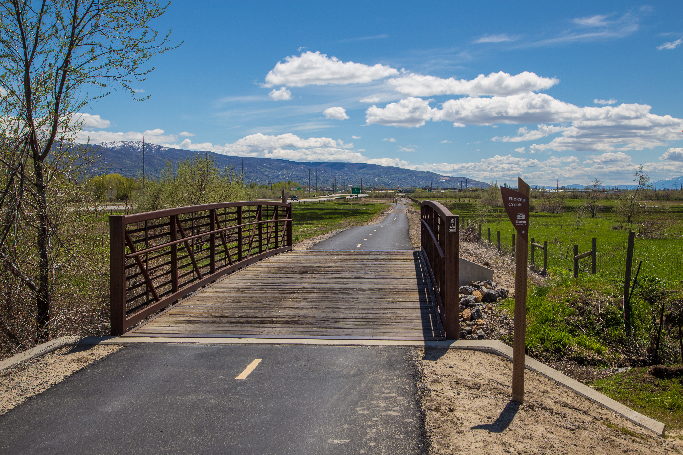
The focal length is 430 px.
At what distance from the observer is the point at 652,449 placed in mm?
3535

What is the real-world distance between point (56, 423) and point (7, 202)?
3.87m

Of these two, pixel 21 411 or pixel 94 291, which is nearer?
pixel 21 411

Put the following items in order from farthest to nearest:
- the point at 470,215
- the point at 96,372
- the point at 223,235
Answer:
the point at 470,215 → the point at 223,235 → the point at 96,372

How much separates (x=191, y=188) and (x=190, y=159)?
184 centimetres

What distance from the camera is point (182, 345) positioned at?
5473 mm

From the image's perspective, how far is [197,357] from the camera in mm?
5043

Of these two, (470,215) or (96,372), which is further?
(470,215)

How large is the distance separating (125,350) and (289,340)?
1960 mm

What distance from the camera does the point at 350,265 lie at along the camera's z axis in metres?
10.4

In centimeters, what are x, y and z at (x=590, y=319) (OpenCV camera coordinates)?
(427, 157, 746)

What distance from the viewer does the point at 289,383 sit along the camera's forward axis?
4.29 metres

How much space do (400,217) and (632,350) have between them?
4444 centimetres

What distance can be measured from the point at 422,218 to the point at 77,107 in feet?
27.4

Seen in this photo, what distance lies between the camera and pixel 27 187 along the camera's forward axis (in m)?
6.16

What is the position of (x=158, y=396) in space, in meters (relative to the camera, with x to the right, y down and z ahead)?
(-1.68, 1.56, 4.00)

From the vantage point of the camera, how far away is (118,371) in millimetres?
4602

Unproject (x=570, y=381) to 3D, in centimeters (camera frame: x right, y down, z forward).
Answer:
(248, 167, 471)

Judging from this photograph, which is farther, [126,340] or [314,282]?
[314,282]

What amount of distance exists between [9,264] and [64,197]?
128 cm

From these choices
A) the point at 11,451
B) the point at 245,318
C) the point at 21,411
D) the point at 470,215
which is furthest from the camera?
the point at 470,215

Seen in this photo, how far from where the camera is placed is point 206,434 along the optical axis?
3350 millimetres

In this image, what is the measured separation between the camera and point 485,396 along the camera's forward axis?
414cm
